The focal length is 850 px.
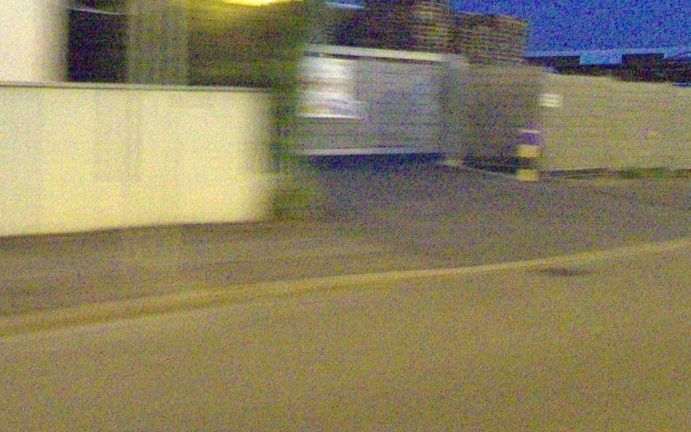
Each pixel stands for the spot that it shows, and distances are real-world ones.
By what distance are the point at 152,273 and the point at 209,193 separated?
275 centimetres

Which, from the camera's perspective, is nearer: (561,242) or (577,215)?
(561,242)

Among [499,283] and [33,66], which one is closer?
[499,283]

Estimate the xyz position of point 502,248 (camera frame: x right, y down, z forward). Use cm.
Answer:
(180, 34, 1069)

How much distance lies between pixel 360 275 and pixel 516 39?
2307cm

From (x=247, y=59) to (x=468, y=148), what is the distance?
30.7ft

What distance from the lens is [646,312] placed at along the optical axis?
7666mm

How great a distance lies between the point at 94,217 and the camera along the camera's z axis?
8.88m

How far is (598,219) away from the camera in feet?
44.2

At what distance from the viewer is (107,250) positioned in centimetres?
823

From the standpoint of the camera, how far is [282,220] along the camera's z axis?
10.7 metres

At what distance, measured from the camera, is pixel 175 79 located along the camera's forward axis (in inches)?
409

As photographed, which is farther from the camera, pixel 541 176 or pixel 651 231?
pixel 541 176

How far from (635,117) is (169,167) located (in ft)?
45.6

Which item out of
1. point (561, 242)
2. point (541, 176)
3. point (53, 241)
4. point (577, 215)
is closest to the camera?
point (53, 241)

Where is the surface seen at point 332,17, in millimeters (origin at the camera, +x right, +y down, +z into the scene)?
(-161, -2308, 10294)

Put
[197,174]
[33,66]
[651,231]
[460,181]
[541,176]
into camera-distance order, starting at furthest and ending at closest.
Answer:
1. [541,176]
2. [460,181]
3. [651,231]
4. [33,66]
5. [197,174]

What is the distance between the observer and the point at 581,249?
36.5ft

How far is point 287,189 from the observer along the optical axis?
10.8 meters

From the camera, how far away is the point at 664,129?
21343mm

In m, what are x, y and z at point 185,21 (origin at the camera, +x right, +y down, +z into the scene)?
(-2.32, -2.72, 12.04)

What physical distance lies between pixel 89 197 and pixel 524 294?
14.4ft

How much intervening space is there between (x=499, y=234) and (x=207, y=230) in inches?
157
